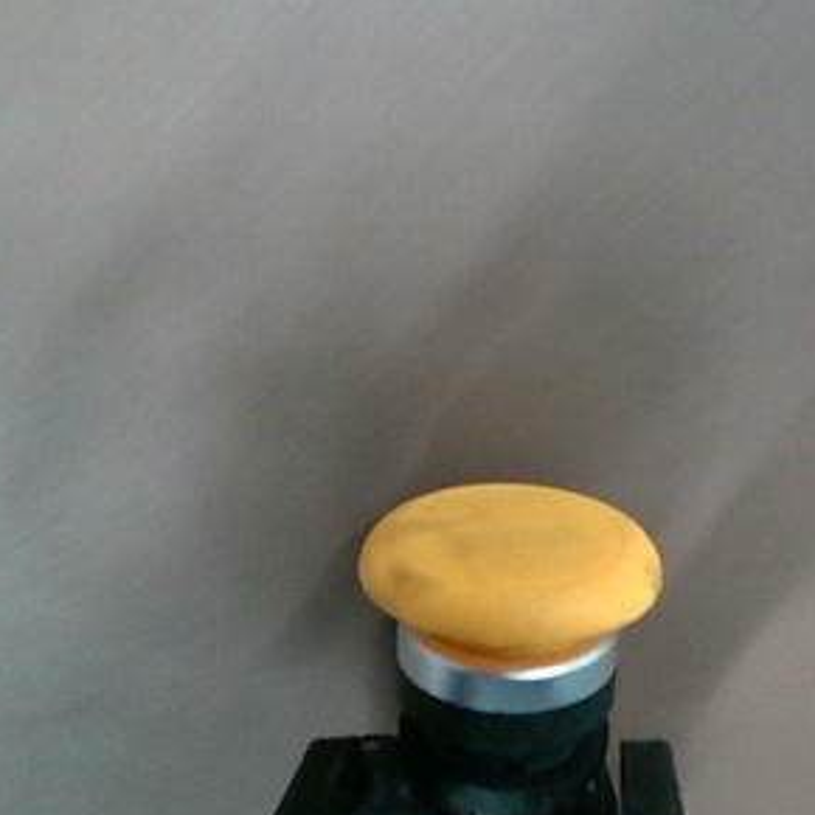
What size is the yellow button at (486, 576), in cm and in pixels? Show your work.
Actual size ≈ 3.7 cm
Opposite edges: (361, 576), (661, 576)
Size in pixels = 661 - 361 = 300 px
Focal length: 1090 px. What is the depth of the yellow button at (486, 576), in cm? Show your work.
Distance from the camera = focal length × actual size / size in pixels = 1090 × 3.7 / 300 = 13.4 cm
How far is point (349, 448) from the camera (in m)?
0.16
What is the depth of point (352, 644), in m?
0.17
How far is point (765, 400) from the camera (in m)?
0.17
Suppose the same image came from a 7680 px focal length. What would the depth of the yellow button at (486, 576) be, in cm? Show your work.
Distance from the camera = focal length × actual size / size in pixels = 7680 × 3.7 / 300 = 94.7 cm
